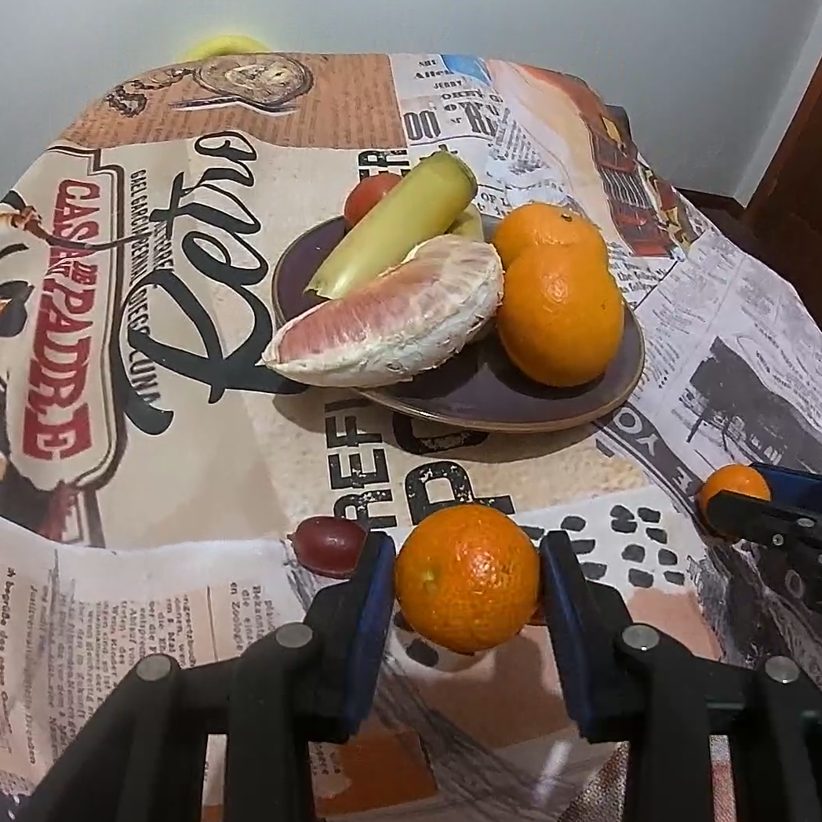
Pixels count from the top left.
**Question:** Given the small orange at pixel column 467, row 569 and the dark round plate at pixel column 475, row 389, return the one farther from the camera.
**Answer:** The dark round plate.

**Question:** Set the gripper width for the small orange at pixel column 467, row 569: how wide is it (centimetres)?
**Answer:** 3.5 centimetres.

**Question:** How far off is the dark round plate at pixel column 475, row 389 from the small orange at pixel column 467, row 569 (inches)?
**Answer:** 4.6 inches.

